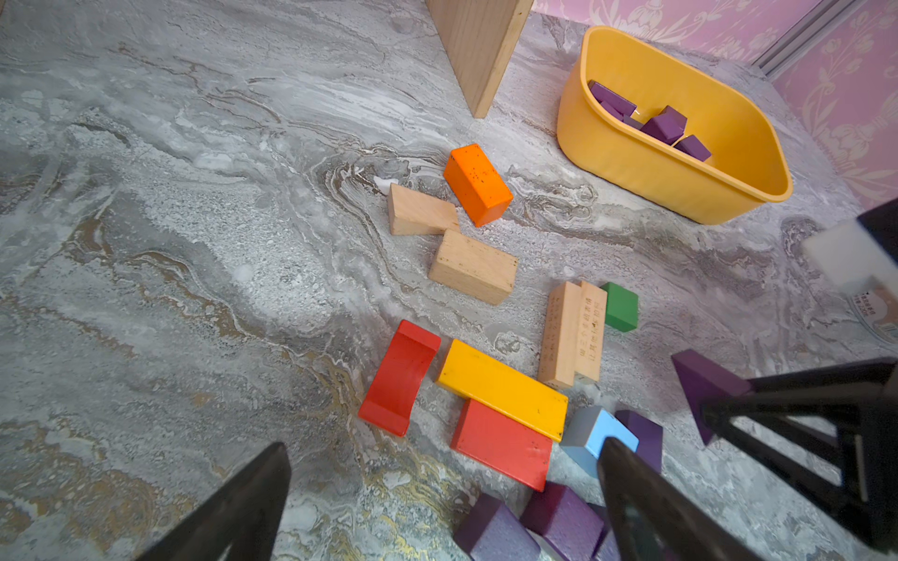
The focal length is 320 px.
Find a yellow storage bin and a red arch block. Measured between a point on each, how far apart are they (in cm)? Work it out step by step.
Yellow storage bin: pixel (712, 190), depth: about 31.0 cm
Red arch block: pixel (413, 347), depth: about 19.9 cm
Gap in the image plane: about 30.9 cm
Depth gap = 31.0 - 19.9 = 11.1 cm
Straight-line distance = sqrt(gap in the image plane^2 + depth gap^2) = sqrt(30.9^2 + 11.1^2) = 32.8 cm
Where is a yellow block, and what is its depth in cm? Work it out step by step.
Pixel: (475, 377)
Edge pixels: (444, 360), (564, 419)
Apparent size = sqrt((564 - 444)^2 + (419 - 360)^2) = 134 px
True size: about 9.0 cm
Depth = focal length * true size / apparent size = 320 * 9.0 / 134 = 21.5 cm
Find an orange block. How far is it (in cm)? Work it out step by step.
Pixel: (481, 191)
Edge pixels: (456, 196), (495, 170)
Apparent size = sqrt((495 - 456)^2 + (196 - 170)^2) = 47 px
True size: about 3.9 cm
Depth = focal length * true size / apparent size = 320 * 3.9 / 47 = 26.6 cm
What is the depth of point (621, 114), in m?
0.386
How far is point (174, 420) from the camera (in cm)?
17.3
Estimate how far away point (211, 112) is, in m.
0.256
